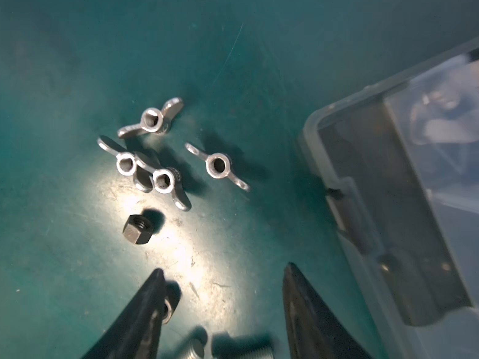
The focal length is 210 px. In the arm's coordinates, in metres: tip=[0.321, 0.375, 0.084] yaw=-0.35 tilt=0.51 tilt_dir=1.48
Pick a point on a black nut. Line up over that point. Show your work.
Black nut: at (137, 232)
Spot straight below the gripper: (228, 239)
Error right in the image ≈ -0.065 m
Error up in the image ≈ 0.007 m
Image right, in the arm's axes = (cos(yaw), sin(yaw)) = (cos(-0.35), sin(-0.35)) = (0.939, -0.343)
Image up, in the arm's axes = (-sin(yaw), cos(yaw)) = (0.343, 0.939)
Move = error right · image right + error up · image up = -0.065 · (0.939, -0.343) + 0.007 · (0.343, 0.939) = (-0.059, 0.029) m
Goal = tip + move = (0.321, 0.375) + (-0.059, 0.029) = (0.262, 0.404) m
Distance to move = √((-0.059)² + 0.029²) = 0.066 m
Lined up before moving (within 0.02 m)? 0.066 ≥ 0.02, so no
